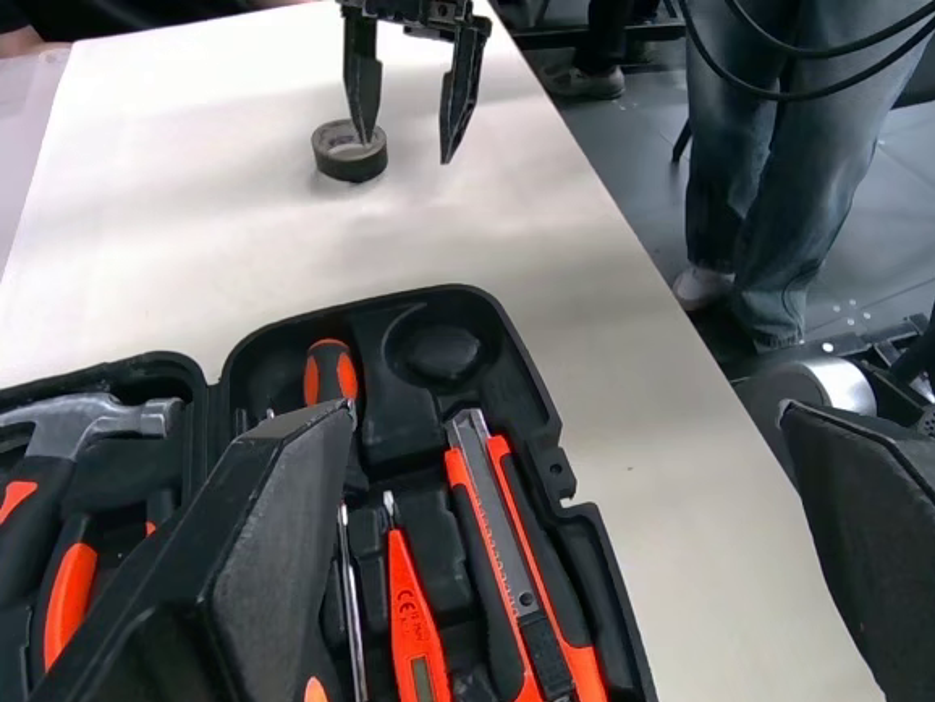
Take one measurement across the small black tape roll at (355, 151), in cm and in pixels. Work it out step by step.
Physical size ~ 4.7 cm
Edge pixels: (314, 151), (385, 151)
Apparent size = 385 - 314 = 71 px
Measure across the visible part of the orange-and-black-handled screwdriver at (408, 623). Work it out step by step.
Physical size ~ 1.5 cm
Edge pixels: (390, 627), (431, 620)
Apparent size = sqrt((431 - 390)**2 + (627 - 620)**2) = 42 px
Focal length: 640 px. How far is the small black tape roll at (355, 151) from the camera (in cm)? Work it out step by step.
Distance from the camera = focal length * physical size / apparent size = 640 * 4.7 / 71 = 42.4 cm
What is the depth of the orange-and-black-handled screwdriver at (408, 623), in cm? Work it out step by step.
Distance from the camera = focal length * physical size / apparent size = 640 * 1.5 / 42 = 22.9 cm
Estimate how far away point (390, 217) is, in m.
0.395
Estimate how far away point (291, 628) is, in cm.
7.5
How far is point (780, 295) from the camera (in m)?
1.260
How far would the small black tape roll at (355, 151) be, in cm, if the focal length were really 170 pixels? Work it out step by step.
Distance from the camera = focal length * physical size / apparent size = 170 * 4.7 / 71 = 11.3 cm
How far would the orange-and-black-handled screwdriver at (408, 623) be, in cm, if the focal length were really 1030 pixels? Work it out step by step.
Distance from the camera = focal length * physical size / apparent size = 1030 * 1.5 / 42 = 36.8 cm
